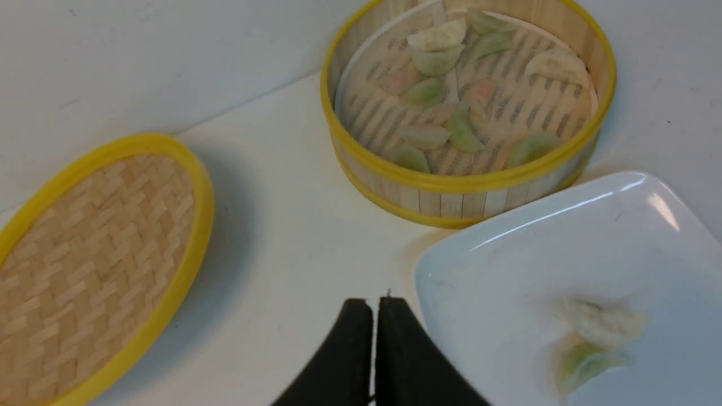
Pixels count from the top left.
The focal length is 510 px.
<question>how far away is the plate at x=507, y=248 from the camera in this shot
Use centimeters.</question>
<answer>Around 43.0 cm.</answer>
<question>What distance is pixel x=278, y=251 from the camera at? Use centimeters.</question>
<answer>Around 46.4 cm.</answer>
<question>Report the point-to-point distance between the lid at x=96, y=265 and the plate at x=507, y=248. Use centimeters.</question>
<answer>Around 36.2 cm.</answer>
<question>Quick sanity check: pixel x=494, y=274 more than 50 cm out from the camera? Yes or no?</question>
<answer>No.</answer>
